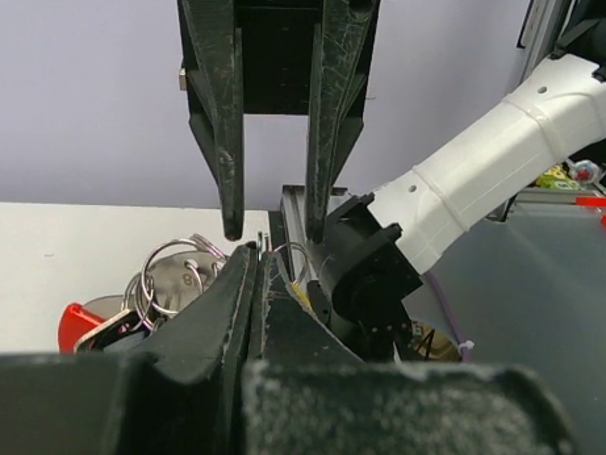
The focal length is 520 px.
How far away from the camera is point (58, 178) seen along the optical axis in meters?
0.68

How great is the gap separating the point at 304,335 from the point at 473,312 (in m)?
0.52

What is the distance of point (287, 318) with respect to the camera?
3.68 inches

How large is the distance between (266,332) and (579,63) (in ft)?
1.21

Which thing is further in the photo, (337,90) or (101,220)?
(101,220)

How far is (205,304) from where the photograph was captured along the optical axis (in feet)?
0.33

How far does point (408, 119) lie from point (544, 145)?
32.7 centimetres

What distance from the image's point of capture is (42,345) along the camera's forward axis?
45.8 cm

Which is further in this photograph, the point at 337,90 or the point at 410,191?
the point at 410,191

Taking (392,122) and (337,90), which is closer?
(337,90)

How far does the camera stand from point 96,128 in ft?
2.13

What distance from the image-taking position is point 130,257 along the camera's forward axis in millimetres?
575

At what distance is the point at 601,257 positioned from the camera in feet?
2.24

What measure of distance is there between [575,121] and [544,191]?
49.3cm

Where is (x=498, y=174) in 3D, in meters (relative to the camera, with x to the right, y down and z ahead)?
(0.143, -0.039, 0.384)

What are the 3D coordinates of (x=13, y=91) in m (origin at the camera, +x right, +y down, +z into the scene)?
(-0.359, -0.169, 0.612)

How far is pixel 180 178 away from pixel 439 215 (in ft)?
1.37

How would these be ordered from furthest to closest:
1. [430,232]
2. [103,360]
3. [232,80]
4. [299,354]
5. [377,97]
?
[377,97] > [430,232] > [232,80] > [299,354] > [103,360]

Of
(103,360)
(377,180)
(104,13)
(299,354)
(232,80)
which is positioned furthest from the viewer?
(377,180)

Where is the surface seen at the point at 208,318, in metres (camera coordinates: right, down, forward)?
(-0.017, 0.016, 0.093)

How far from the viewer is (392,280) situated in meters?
0.40

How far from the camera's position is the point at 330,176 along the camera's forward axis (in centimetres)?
17.3

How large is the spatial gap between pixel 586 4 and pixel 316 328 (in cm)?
39.3
